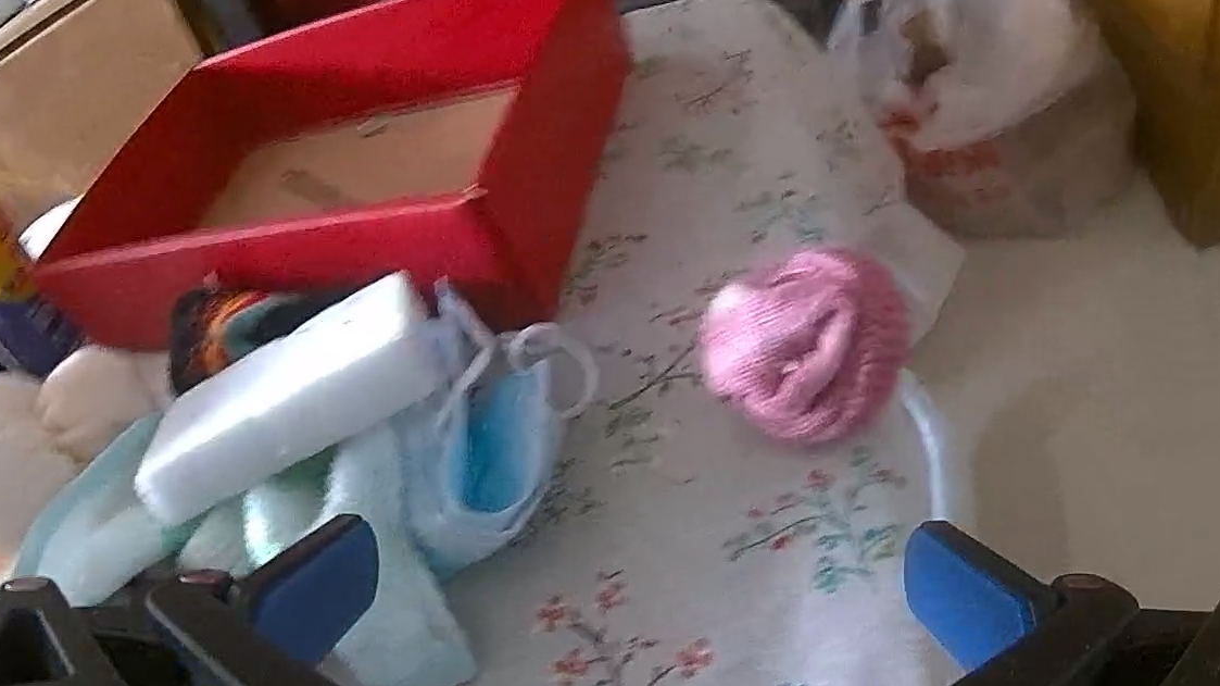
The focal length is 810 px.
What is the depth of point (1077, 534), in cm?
45.1
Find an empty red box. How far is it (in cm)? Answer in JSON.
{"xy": [376, 149], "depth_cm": 41.7}
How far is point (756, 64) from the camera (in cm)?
37.4
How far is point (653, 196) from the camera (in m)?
0.329
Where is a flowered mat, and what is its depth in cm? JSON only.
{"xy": [691, 627], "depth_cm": 21.6}
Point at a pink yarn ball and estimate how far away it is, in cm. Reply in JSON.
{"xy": [805, 345], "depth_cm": 21.1}
